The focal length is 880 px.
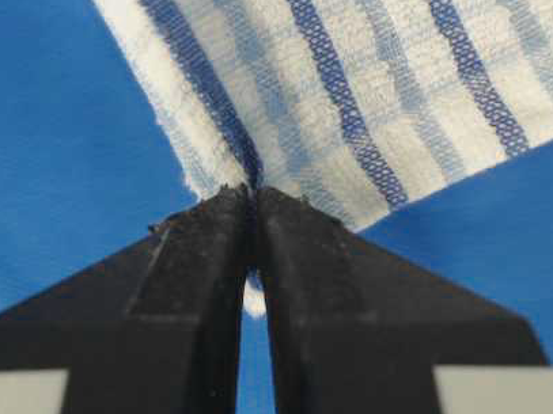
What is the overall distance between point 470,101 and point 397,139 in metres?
0.018

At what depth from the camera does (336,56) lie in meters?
0.186

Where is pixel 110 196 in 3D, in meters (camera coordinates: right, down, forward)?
(-0.037, -0.002, 0.197)

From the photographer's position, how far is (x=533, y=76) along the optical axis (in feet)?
0.617

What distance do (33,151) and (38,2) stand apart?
3.3 cm

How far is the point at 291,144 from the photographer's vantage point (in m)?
0.187

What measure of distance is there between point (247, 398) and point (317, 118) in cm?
6.5

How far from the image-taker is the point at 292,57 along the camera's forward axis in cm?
18.6

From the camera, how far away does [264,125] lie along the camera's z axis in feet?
0.612

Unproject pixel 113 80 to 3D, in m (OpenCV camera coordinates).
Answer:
(-0.036, -0.028, 0.194)

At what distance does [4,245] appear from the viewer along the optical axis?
0.200 meters

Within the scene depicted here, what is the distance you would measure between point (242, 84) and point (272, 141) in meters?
0.014

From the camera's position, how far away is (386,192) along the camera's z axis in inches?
7.49

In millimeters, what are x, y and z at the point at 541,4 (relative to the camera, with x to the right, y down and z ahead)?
(56, -43, 186)

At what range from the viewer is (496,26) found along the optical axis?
18.7 centimetres

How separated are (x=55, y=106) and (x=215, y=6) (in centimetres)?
4.3

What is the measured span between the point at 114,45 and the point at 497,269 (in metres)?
0.097

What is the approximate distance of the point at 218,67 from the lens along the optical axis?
18.6 cm
